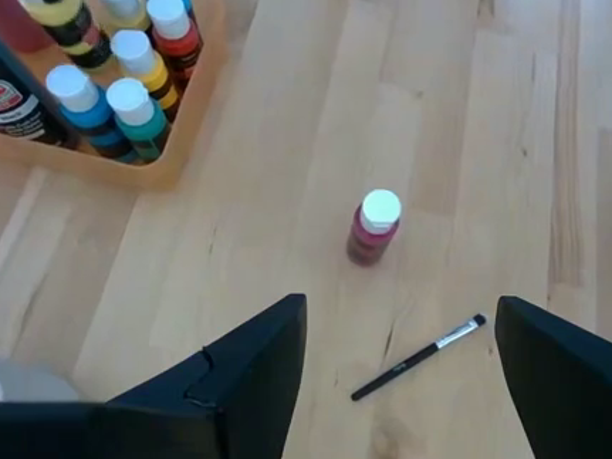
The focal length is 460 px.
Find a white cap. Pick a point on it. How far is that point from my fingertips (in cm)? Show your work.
Where the fingertips would meet: at (400, 315), depth ≈ 11.0 cm
White cap: at (379, 211), depth ≈ 31.7 cm
Forward = object depth − fingertip depth = 31.7 − 11.0 = 20.7 cm
Right of the fingertips ≈ 0.5 cm
Down from the fingertips ≈ -3.6 cm
Total distance = √(forward² + right² + down²) = √(20.7² + 0.5² + (-3.6)²) = 21.0 cm
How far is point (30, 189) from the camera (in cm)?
39.3
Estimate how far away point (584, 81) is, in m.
0.50
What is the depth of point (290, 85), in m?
0.46
